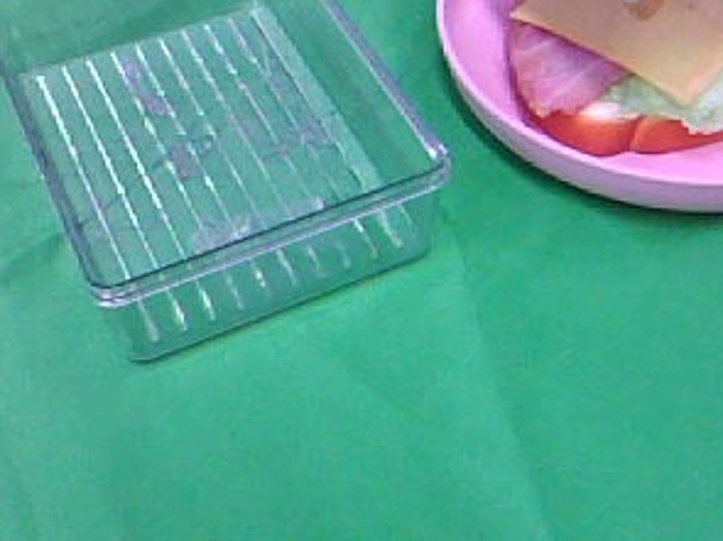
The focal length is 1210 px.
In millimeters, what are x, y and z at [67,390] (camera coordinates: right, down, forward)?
(-103, 42, 431)

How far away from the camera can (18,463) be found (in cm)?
41.3

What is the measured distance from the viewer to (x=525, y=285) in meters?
0.452

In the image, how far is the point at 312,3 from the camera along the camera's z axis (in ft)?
1.652

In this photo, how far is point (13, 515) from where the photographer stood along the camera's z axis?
15.78 inches

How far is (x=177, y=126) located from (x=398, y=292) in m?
0.131

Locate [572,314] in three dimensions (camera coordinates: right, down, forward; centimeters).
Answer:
(7.7, 1.6, 44.2)

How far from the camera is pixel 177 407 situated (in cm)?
42.5

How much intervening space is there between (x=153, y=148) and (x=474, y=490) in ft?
0.673

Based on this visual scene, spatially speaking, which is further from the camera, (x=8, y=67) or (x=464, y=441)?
(x=8, y=67)

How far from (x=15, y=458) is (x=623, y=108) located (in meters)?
0.262

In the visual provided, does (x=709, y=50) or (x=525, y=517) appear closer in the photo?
(x=525, y=517)

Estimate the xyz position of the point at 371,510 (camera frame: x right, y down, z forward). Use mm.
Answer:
(3, 78, 396)

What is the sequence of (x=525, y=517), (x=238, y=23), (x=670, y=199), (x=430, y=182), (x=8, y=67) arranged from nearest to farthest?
(x=525, y=517)
(x=430, y=182)
(x=670, y=199)
(x=8, y=67)
(x=238, y=23)

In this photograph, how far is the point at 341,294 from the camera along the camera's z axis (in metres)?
0.452

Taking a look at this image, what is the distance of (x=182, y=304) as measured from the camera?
16.59 inches

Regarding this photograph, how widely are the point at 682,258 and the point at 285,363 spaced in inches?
6.12

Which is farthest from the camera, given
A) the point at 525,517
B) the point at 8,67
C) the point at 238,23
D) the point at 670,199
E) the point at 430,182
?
the point at 238,23

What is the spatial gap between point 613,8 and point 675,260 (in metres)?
0.116

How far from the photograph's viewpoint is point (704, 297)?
1.457 ft

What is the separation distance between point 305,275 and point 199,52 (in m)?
0.155

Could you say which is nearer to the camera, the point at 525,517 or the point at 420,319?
the point at 525,517

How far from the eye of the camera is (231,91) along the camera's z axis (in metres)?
0.526
